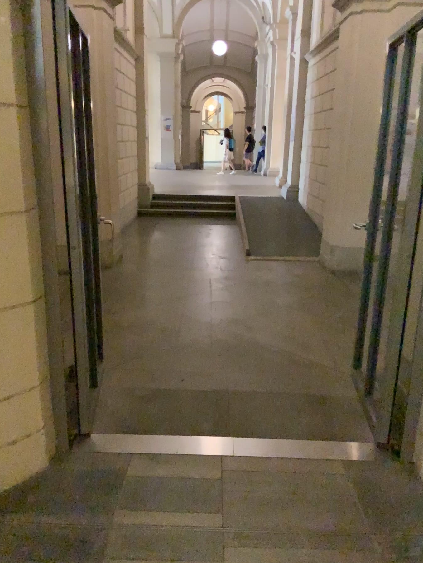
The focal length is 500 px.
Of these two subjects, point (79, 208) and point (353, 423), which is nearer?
point (79, 208)

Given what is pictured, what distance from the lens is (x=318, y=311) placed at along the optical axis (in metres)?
4.57

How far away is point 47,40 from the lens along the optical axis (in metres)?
2.04

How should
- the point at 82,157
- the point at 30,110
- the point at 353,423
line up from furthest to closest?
the point at 353,423, the point at 82,157, the point at 30,110

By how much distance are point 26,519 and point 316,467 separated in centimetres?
132

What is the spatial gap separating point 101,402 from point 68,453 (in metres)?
0.49

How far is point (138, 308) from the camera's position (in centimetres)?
452

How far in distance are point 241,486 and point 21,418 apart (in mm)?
1036

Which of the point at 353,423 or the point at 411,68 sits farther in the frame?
the point at 353,423

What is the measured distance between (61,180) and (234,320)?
2.38m

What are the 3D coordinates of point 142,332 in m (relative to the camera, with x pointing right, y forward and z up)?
(-0.55, 4.01, -0.41)

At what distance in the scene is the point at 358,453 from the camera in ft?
8.25

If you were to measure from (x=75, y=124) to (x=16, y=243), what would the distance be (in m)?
0.59

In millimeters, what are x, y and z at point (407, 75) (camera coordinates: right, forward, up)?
(990, 2505, 1043)

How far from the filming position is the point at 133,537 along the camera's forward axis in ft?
6.44

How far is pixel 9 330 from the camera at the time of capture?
82.8 inches

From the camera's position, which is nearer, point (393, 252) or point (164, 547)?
point (164, 547)

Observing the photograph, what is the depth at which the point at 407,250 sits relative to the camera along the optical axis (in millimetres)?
2334

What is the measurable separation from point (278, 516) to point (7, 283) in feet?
4.91

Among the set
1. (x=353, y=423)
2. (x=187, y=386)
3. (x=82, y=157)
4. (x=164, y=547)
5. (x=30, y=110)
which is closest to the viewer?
(x=164, y=547)

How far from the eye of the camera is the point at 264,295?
16.3 ft

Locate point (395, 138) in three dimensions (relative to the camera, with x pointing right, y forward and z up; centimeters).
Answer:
(97, 261, 75)

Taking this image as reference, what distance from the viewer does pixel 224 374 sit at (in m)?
3.34
